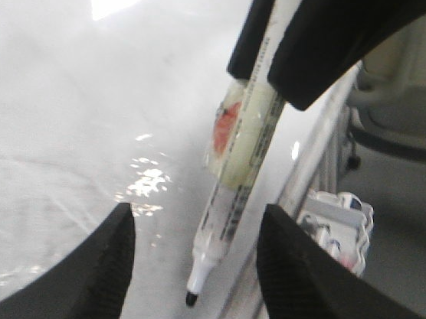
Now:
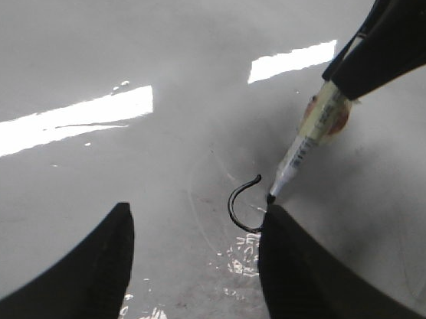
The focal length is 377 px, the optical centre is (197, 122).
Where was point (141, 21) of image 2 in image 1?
out of view
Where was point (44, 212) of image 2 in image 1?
out of view
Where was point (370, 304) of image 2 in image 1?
on the gripper
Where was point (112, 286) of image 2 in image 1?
on the gripper
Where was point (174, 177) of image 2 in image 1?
out of view
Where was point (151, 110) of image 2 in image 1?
out of view
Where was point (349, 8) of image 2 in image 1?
out of view
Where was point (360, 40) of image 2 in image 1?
moved
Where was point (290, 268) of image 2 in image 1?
on the gripper
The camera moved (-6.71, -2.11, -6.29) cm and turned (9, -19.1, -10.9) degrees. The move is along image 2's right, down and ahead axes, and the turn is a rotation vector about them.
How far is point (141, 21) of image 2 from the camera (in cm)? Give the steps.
In image 1: out of view, so can't triangulate
Depth ≈ 31.3 cm
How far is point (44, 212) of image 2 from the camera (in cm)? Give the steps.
In image 1: out of view, so can't triangulate
Depth ≈ 20.3 cm
